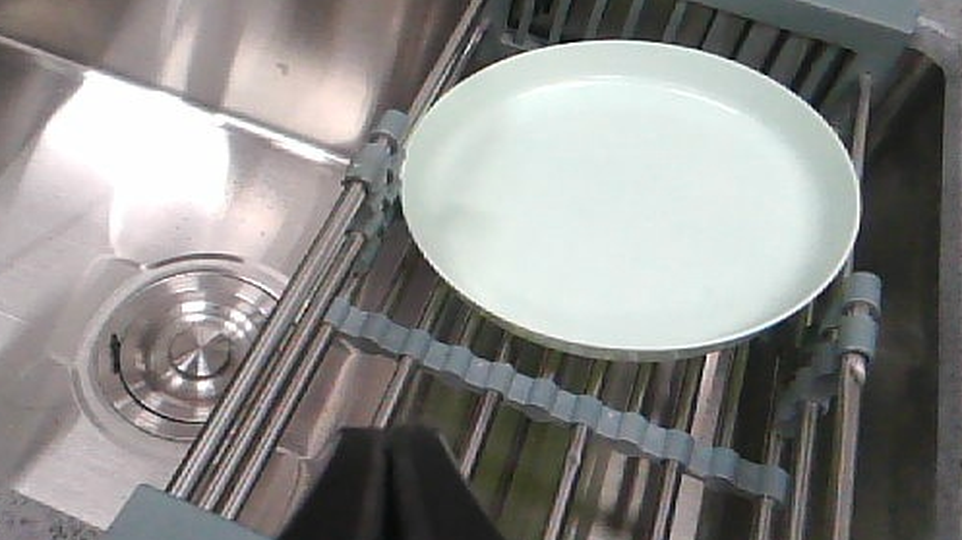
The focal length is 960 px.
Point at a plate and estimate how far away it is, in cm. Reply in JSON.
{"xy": [630, 194], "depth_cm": 41.1}
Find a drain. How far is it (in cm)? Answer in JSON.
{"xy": [182, 353], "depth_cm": 52.3}
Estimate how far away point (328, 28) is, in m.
0.543
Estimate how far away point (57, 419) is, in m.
0.494
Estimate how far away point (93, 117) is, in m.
0.627
